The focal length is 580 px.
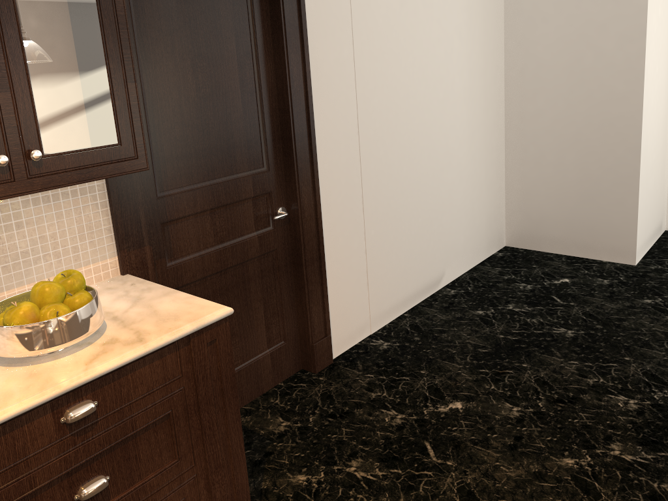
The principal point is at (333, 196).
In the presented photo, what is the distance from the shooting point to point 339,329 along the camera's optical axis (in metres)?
3.32

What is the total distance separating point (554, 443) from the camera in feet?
8.07

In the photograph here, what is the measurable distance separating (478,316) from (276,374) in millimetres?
1399

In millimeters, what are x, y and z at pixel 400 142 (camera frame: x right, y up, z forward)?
(421, 337, 3630)

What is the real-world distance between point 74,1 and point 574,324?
317cm

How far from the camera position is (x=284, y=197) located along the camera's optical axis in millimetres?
2991

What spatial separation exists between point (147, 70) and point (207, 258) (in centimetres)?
87

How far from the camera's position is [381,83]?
3416 millimetres

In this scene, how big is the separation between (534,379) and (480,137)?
207cm

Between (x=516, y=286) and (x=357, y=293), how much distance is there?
137 centimetres

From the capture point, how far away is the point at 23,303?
60.9 inches

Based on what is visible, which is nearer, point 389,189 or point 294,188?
point 294,188

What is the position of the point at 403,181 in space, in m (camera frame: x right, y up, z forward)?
(0.45, 0.10, 3.69)

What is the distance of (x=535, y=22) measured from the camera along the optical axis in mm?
4458

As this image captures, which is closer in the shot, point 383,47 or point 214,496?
point 214,496

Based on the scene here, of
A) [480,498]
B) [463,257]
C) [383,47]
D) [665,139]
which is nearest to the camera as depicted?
[480,498]

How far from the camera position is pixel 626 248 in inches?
172

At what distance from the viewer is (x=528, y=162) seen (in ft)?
15.5

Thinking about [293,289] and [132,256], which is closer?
[132,256]

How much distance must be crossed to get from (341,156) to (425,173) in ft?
2.98

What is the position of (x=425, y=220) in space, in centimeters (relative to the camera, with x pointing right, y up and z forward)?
(62, -17, 394)

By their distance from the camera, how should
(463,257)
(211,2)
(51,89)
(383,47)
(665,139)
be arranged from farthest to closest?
(665,139) > (463,257) > (383,47) > (211,2) > (51,89)

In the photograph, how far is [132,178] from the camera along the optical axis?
2221mm
